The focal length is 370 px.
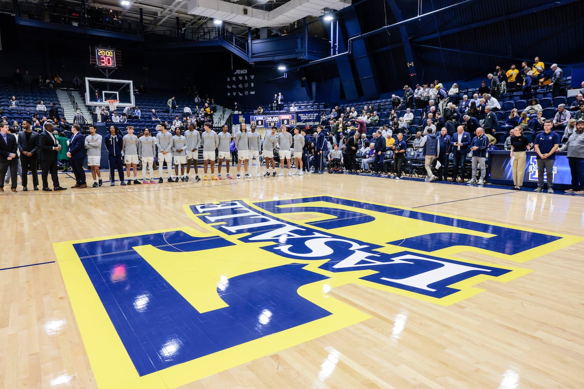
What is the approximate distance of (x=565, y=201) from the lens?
7.15m

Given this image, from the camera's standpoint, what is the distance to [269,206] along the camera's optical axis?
6840 mm

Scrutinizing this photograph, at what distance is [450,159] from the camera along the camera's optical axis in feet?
36.2

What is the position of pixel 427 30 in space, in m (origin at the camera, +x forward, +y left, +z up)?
(17.48, -6.41, 7.79)

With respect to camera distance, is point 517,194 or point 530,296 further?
point 517,194

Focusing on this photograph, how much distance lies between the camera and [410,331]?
2.33 metres

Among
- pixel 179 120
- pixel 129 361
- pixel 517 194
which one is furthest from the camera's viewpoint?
pixel 179 120

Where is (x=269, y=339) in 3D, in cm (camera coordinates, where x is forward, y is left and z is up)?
(225, 14, -88)

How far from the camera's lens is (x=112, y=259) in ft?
12.5

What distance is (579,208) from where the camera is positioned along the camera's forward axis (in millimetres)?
6418

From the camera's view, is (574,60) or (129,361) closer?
(129,361)

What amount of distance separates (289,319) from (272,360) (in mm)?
477

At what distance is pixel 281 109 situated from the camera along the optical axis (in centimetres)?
2389

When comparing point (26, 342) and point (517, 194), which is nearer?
point (26, 342)

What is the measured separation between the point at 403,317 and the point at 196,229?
10.8 ft

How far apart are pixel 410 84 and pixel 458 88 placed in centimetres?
459

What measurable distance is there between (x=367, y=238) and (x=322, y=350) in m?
2.61

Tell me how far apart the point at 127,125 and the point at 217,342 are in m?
17.0

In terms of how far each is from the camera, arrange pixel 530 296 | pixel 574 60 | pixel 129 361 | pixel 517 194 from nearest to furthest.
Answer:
pixel 129 361 < pixel 530 296 < pixel 517 194 < pixel 574 60

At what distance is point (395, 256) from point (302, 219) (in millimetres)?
2109

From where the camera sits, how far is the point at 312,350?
7.00 feet

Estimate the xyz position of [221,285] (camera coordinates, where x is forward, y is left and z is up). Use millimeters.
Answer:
(3104, 595, -765)

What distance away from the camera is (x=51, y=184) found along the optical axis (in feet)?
33.5
